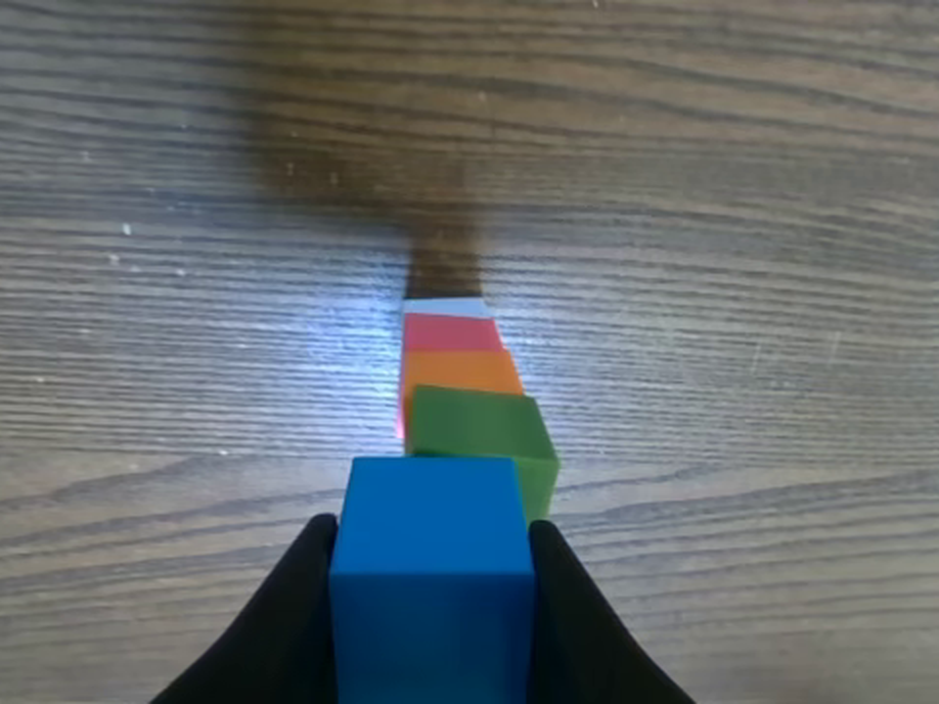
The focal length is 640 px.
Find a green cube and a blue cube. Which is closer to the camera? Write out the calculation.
Green cube: at (443, 419), depth ≈ 12.3 cm
Blue cube: at (429, 575), depth ≈ 7.8 cm
Depths: 7.8 < 12.3
Closer to the camera: blue cube
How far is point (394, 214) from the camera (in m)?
0.197
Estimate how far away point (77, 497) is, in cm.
23.1
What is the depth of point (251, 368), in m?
0.215
